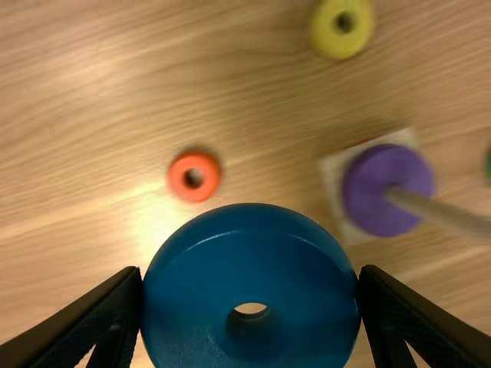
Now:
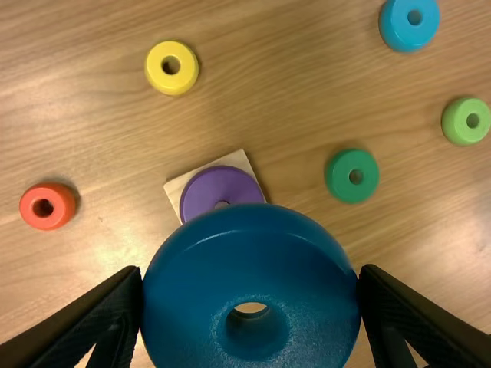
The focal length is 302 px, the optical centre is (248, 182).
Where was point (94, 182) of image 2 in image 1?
[241, 153]
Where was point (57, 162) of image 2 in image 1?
[204, 129]
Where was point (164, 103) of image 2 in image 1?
[323, 67]
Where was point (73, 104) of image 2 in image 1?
[226, 64]
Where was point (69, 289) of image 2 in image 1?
hidden
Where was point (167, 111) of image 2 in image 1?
[326, 77]
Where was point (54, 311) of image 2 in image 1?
hidden
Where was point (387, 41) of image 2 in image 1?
out of view
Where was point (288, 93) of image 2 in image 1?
[462, 62]
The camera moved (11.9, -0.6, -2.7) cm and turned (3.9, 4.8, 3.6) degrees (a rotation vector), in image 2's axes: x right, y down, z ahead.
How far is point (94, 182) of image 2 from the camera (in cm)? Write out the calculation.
In image 1: (241, 153)
Lens distortion: small
Corrected for the turn = (241, 153) rotated by (-3.9, -4.8, -3.6) degrees = (214, 175)
Shift in x = 214 − 94 = 120 px
Pixels from centre = 214 − 248 = -34 px
Depth = (focal length × move right − pixels from centre × move ahead) ÷ shift = (302 × 11.9 − (-34) × (-2.7)) ÷ 120 = (3593.8 − 91.8) ÷ 120 = 3502 ÷ 120 = 29.2 cm
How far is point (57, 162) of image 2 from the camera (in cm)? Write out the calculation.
In image 1: (204, 129)
Lens distortion: small
Corrected for the turn = (204, 129) rotated by (-3.9, -4.8, -3.6) degrees = (176, 153)
Shift in x = 176 − 57 = 119 px
Pixels from centre = 176 − 248 = -72 px
Depth = (focal length × move right − pixels from centre × move ahead) ÷ shift = (302 × 11.9 − (-72) × (-2.7)) ÷ 119 = (3593.8 − 194.4) ÷ 119 = 3399.4 ÷ 119 = 28.6 cm
